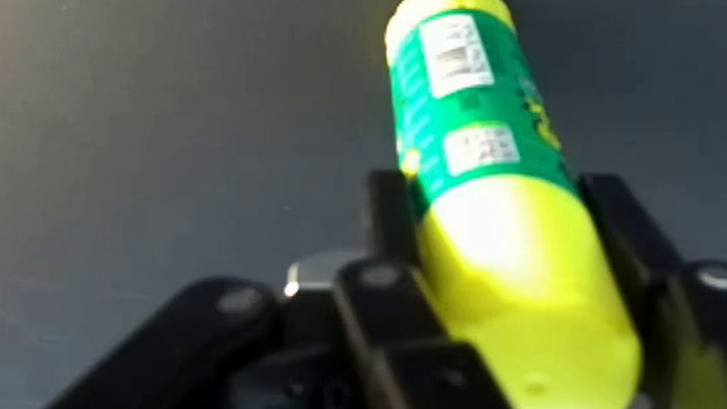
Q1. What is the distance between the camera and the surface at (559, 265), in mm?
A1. 139

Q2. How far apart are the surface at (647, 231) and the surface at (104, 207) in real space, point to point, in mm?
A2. 156

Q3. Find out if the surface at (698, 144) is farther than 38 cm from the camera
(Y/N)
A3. N.

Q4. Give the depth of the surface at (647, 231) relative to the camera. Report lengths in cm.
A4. 14.8

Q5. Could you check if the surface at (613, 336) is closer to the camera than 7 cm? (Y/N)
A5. N.

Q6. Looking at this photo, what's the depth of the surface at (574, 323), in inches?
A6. 5.3

